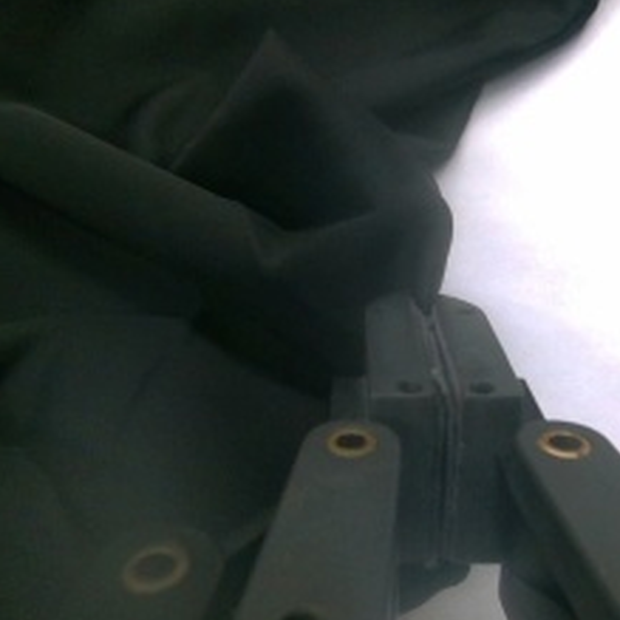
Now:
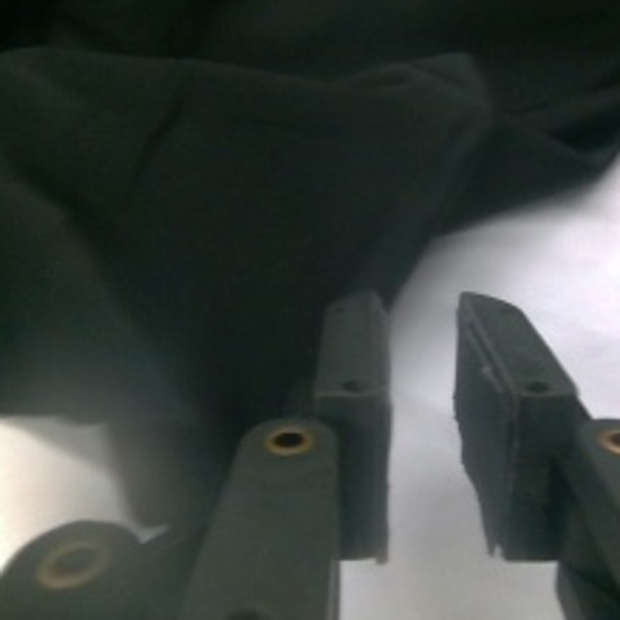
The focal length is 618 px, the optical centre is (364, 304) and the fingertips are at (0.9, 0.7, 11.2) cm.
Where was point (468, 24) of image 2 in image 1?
out of view
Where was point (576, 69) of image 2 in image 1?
[417, 28]
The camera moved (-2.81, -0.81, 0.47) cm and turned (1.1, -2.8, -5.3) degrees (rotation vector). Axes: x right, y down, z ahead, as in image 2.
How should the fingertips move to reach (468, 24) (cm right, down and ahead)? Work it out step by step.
Match in image 1: out of view, so can't triangulate
Estimated depth ≈ 17.6 cm
Right of the camera = (x - centre x) * depth / focal length = (468 - 364) * 17.6 / 618 = 3.0 cm
Down from the camera = (y - centre y) * depth / focal length = (24 - 304) * 17.6 / 618 = -8.0 cm
From the fingertips = (right, down, depth) - fingertips = (3.0, -8.0, 17.6) - (0.9, 0.7, 11.2) = (2.1, -8.7, 6.4) cm
Would the fingertips close on that exact spot? no
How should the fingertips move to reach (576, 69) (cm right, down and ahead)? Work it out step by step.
Match in image 1: (417, 28)
Lens distortion: small
With the camera's turn undone = (417, 28) rotated by (-1.1, 2.8, 5.3) degrees = (472, 48)
Disparity in x = 472 - 576 = -104 px
Pixels from centre = 472 - 364 = 108 px
Depth = (focal length * move right - pixels from centre * move ahead) / disparity = (618 * (-2.81) - 108 * 0.47) / (-104) = (-1736.58 - 50.76) / (-104) = -1787.34 / (-104) = 17.2 cm
Right of the camera = (x - centre x) * depth / focal length = (576 - 364) * 17.2 / 618 = 5.9 cm
Down from the camera = (y - centre y) * depth / focal length = (69 - 304) * 17.2 / 618 = -6.5 cm
From the fingertips = (right, down, depth) - fingertips = (5.9, -6.5, 17.2) - (0.9, 0.7, 11.2) = (5.0, -7.2, 6.0) cm
Would the fingertips close on that exact spot? no
